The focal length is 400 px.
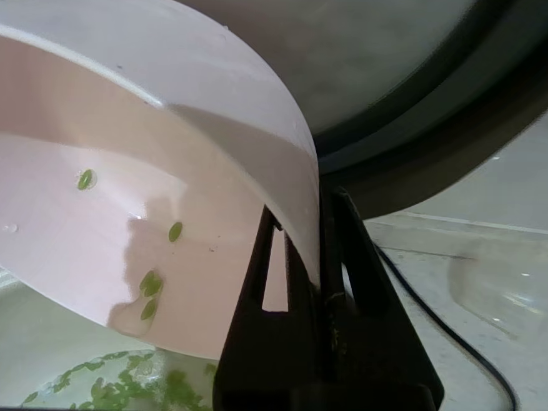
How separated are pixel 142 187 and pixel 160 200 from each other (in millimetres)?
10

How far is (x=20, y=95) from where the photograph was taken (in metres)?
0.149

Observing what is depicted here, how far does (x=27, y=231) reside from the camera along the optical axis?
0.168 m

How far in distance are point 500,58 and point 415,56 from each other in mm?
47

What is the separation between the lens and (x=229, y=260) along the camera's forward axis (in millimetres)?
185

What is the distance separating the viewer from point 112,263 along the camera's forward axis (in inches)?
7.30

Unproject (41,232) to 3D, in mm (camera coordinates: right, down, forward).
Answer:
(-100, 12, 172)

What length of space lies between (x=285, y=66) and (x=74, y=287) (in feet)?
0.574

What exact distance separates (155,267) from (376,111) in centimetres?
17.4

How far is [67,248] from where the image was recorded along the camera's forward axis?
177 mm

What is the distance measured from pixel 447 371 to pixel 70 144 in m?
0.339

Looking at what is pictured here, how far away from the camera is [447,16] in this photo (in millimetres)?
224

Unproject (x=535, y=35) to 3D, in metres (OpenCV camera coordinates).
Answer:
(0.145, -0.095, 0.224)

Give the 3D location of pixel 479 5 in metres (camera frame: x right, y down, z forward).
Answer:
(0.111, -0.108, 0.219)

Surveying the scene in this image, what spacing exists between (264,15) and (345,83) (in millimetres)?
66

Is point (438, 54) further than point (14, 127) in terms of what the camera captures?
Yes

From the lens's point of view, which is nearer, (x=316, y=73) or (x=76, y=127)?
(x=76, y=127)

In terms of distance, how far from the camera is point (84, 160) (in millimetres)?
180

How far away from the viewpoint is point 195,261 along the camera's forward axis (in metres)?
0.192

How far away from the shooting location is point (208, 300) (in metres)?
0.182
